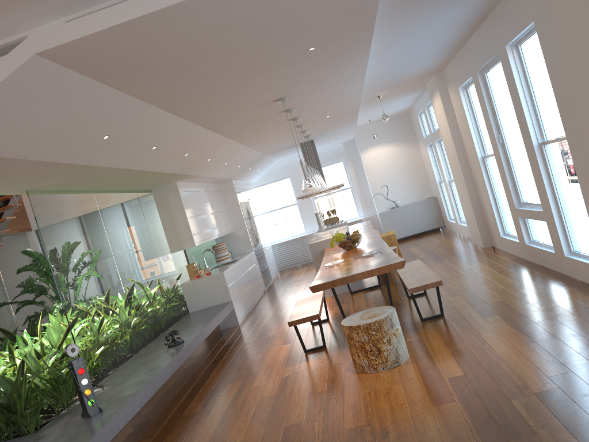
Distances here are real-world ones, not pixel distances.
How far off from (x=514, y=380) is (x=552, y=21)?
2.68 m

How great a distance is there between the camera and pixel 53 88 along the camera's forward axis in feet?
9.47

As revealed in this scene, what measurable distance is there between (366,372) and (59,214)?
325 centimetres

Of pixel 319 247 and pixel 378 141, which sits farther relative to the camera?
pixel 378 141

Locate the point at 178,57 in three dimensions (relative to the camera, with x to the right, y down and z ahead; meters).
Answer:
(-0.72, -1.01, 3.15)

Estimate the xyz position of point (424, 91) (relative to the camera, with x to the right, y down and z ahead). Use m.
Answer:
(2.30, -2.29, 9.00)

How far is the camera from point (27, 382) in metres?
4.49

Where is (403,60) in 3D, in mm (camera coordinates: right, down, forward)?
(1284, -1888, 6011)

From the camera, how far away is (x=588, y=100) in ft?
11.4

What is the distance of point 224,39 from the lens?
308 cm

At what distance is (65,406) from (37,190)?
76.5 inches

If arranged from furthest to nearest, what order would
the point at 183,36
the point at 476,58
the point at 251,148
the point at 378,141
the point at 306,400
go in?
the point at 378,141 → the point at 251,148 → the point at 476,58 → the point at 306,400 → the point at 183,36

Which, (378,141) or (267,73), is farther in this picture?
(378,141)

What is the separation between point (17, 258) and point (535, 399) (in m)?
7.59

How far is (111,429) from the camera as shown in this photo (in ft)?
11.7

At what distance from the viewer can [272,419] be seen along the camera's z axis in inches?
147

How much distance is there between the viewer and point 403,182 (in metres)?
11.6

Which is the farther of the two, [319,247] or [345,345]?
[319,247]

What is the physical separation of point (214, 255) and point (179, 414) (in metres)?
4.98

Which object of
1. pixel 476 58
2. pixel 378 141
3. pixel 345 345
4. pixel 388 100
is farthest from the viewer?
pixel 378 141

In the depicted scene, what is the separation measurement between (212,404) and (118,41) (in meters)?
3.08

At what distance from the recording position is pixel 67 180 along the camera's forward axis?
4.70 m

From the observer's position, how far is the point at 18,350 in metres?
5.96
